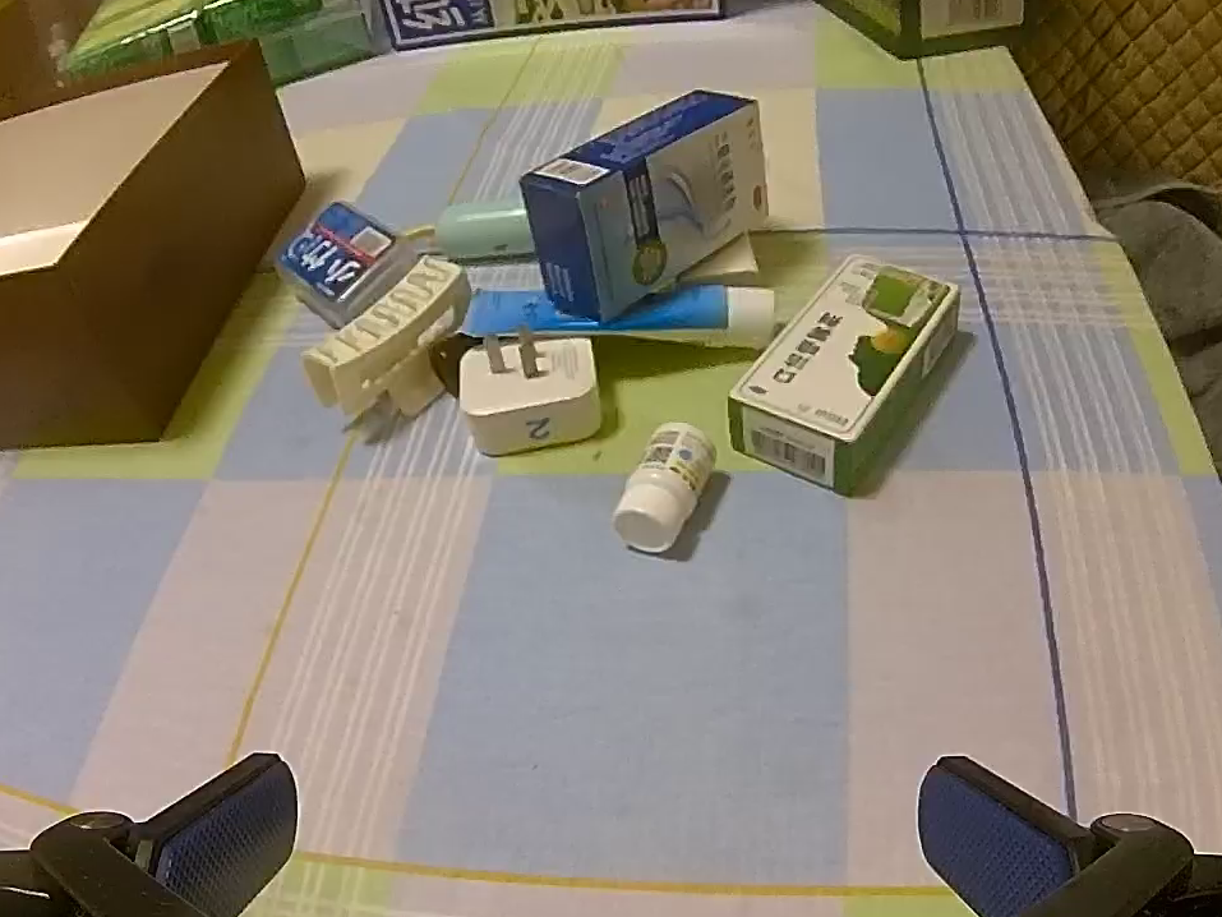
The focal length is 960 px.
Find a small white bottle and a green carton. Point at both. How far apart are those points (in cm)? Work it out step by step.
Small white bottle: at (665, 489), depth ≈ 36.1 cm
Green carton: at (848, 374), depth ≈ 37.8 cm
Gap in the image plane ≈ 9.0 cm
Depth gap = 37.8 - 36.1 = 1.7 cm
Total distance = sqrt(gap in the image plane^2 + depth gap^2) = sqrt(9.0^2 + 1.7^2) = 9.2 cm
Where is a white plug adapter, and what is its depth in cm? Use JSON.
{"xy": [531, 402], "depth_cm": 40.0}
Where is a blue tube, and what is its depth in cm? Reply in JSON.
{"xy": [640, 319], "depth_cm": 41.9}
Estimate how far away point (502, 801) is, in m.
0.317
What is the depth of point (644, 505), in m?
0.358
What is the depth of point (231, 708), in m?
0.355
